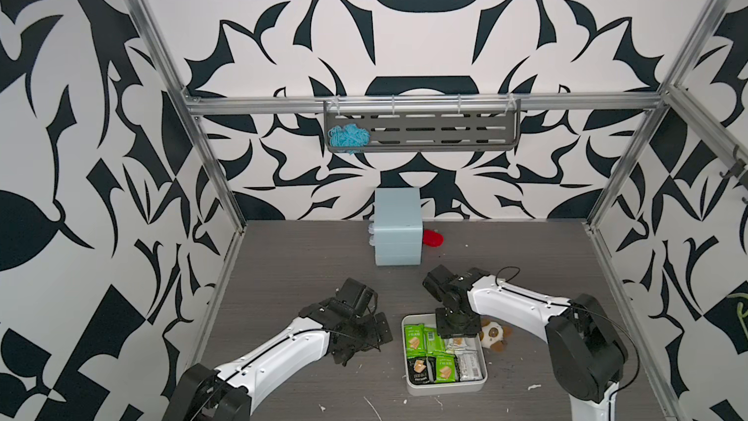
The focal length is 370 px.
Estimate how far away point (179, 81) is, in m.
0.899
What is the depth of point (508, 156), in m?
1.090
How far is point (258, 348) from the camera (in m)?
0.519
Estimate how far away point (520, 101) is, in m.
0.907
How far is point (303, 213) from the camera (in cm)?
124.1
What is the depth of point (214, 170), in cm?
108.6
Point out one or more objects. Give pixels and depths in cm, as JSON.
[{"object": "white storage box", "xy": [408, 319], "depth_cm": 95.1}, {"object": "clear wrapped snack packet", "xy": [468, 361], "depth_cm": 89.0}, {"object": "black cookie packet", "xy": [422, 371], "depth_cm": 87.6}, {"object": "red small object", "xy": [434, 239], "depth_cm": 117.0}, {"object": "blue crumpled cloth", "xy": [350, 135], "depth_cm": 92.1}]
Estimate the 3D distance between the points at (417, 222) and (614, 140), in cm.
59.5
